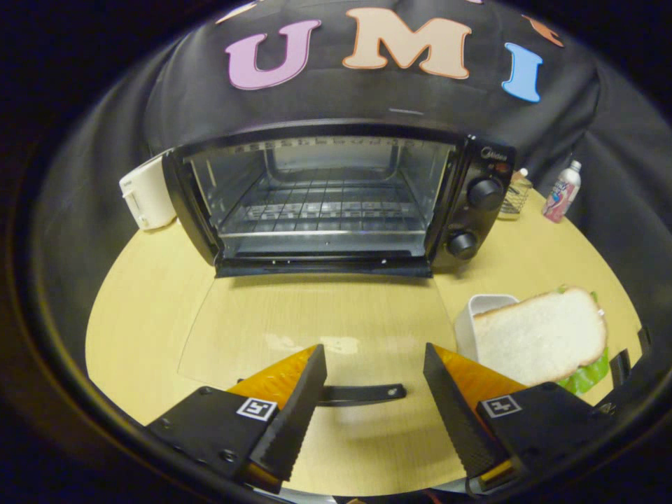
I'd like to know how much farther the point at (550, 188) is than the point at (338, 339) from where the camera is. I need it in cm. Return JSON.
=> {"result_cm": 37.8}
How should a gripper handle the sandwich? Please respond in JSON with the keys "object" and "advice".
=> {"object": "sandwich", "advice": "Grip it gently with light, even pressure so that the soft bread is not crushed and the filling does not slip out, and keep it level while moving it."}
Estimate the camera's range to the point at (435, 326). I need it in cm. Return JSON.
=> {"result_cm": 21.6}
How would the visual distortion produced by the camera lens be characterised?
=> Strong fisheye distortion with dark edges.
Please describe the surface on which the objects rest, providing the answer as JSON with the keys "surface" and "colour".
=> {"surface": "table with a wood-grain top", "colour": "light yellowish tan"}
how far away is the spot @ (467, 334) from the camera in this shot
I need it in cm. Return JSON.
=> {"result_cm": 17.5}
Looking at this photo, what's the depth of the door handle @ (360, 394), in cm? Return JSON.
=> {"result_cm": 15.4}
